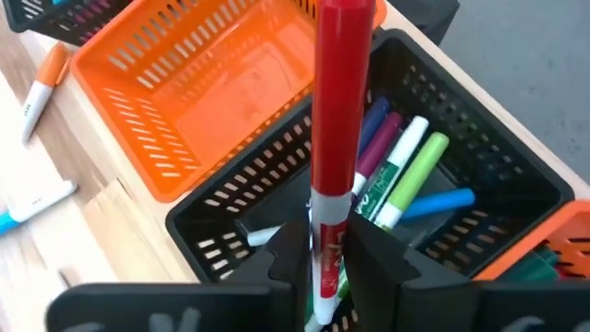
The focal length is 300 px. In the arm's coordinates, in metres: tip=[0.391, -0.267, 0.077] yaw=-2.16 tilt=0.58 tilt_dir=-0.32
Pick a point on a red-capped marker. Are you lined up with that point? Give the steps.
Red-capped marker: pixel (343, 101)
Going straight down, the gripper lands at: (324, 218)
Gap right in the image ≈ 0.009 m
Gap up in the image ≈ 0.021 m
Image right, in the arm's axes = (cos(yaw), sin(yaw)) = (cos(-2.16), sin(-2.16)) = (-0.556, -0.831)
Image up, in the arm's axes = (-sin(yaw), cos(yaw)) = (0.831, -0.556)
Move = gap right × image right + gap up × image up = 0.009 × (-0.556, -0.831) + 0.021 × (0.831, -0.556) = (0.012, -0.019) m
Target = tip + move = (0.391, -0.267) + (0.012, -0.019) = (0.403, -0.286) m
Length of the move = √(0.012² + (-0.019)²) = 0.022 m
Lined up (within 0.02 m)? 0.022 ≥ 0.02, so no
